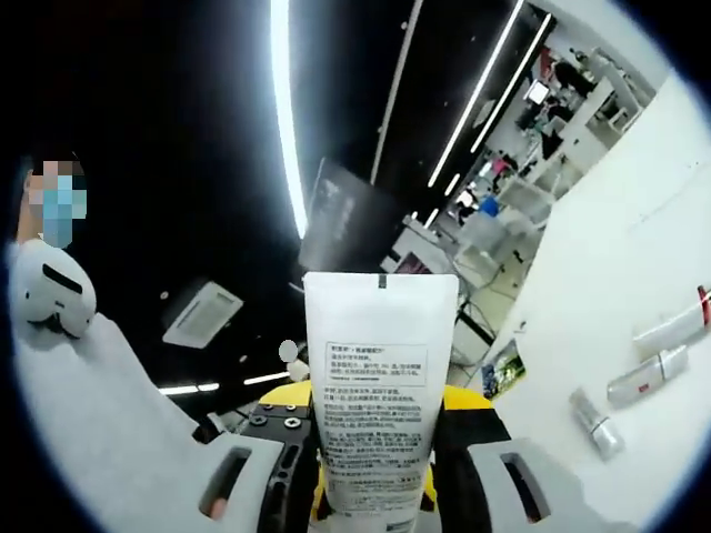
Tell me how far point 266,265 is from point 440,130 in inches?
154.04

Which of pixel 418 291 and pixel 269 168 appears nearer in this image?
pixel 418 291

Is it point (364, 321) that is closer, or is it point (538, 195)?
point (364, 321)

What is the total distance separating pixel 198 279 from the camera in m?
2.047

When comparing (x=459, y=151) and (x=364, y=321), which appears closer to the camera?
(x=364, y=321)

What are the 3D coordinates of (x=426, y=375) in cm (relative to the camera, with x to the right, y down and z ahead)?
(2.0, 3.6, 7.9)

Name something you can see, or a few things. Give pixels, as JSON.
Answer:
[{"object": "small bottle", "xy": [596, 423]}, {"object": "silvery tube", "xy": [648, 375]}]

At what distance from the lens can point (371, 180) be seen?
3655 mm

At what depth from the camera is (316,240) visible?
953 millimetres

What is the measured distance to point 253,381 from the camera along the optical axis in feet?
14.954

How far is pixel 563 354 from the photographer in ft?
0.959

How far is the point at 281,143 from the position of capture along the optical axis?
1664mm

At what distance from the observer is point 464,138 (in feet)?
14.466

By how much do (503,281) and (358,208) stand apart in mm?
2782

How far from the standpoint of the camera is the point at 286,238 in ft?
9.855

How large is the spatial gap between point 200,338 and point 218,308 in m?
0.591

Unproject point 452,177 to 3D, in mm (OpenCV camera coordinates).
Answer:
(1999, -2450, 5066)

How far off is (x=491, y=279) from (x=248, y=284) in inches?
142.29
